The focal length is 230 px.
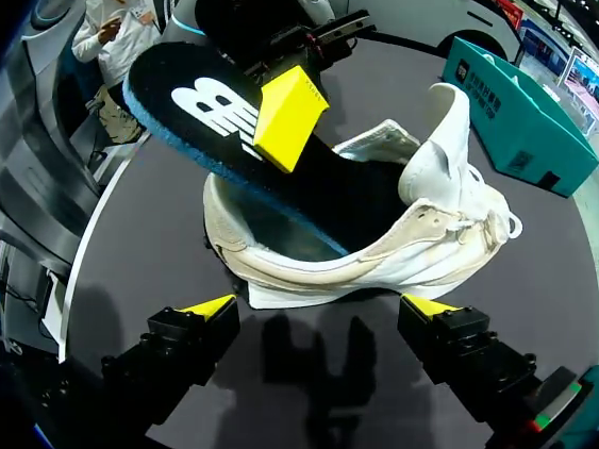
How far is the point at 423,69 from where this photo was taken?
44.9 centimetres

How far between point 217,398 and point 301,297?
0.13m

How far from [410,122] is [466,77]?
0.761 ft

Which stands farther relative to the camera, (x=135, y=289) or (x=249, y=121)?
(x=135, y=289)

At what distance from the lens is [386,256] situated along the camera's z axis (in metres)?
0.11

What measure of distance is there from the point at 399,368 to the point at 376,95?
0.42 metres

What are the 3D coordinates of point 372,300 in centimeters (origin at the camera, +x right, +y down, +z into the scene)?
(6.4, 6.9, 18.6)

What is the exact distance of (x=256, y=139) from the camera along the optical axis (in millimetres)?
73

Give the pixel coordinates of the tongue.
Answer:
(442,133)

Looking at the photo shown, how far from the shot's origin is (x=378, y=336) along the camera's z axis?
17.0 cm

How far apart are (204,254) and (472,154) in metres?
0.41

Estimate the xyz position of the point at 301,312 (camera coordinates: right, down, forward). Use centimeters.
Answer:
(0.1, 7.6, 18.6)

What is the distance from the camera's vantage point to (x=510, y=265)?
7.22 inches

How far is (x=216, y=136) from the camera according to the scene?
0.06 metres

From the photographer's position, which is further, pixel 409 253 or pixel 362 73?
pixel 362 73

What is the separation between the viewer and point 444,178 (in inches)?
3.37

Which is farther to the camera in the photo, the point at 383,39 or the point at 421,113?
the point at 383,39

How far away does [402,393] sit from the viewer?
140 millimetres
